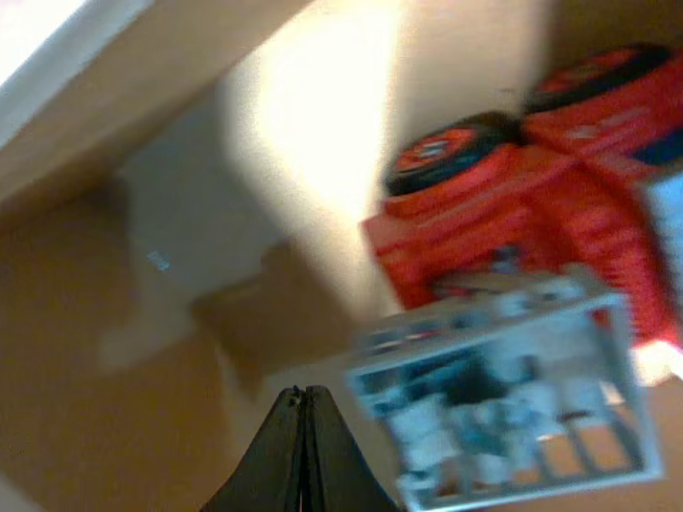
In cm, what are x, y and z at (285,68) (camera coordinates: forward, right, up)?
(13.7, -1.7, 5.6)

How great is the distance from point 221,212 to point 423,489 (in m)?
0.102

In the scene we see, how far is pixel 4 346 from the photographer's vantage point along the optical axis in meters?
0.094

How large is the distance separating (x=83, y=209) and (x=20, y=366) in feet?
0.194

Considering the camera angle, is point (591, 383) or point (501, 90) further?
point (501, 90)

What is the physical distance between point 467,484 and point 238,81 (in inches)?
4.74

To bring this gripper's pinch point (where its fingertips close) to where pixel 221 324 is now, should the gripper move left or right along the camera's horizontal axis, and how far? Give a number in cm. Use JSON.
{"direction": "left", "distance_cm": 3.5}

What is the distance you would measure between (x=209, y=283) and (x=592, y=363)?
118 millimetres

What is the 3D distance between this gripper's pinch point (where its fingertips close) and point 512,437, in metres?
0.040

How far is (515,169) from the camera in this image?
11.5 cm

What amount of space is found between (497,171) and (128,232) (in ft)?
0.381

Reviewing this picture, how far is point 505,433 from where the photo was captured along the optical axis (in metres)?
0.088

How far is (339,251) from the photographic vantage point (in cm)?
15.8

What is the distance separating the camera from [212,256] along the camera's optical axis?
0.514ft

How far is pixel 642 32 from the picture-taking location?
0.455ft

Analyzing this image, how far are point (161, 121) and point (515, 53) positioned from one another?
0.106 metres

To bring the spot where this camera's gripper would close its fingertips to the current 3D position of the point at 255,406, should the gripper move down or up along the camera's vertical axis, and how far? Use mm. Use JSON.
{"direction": "down", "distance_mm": 22}

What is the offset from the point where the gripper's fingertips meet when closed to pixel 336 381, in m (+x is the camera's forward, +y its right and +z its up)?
(0.082, 0.006, -0.014)

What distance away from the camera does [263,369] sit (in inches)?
6.83

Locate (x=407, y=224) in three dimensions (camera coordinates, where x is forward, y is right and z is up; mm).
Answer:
(121, 17, 8)

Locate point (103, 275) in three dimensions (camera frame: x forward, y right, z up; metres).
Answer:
(0.133, -0.072, -0.006)

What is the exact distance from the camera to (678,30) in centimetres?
13.9

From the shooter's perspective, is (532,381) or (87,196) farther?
(87,196)

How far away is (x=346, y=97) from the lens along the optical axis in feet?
0.461

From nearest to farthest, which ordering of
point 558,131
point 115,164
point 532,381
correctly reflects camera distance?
point 532,381 < point 558,131 < point 115,164

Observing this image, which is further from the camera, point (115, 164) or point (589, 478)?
point (115, 164)

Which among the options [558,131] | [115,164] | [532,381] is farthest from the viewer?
[115,164]
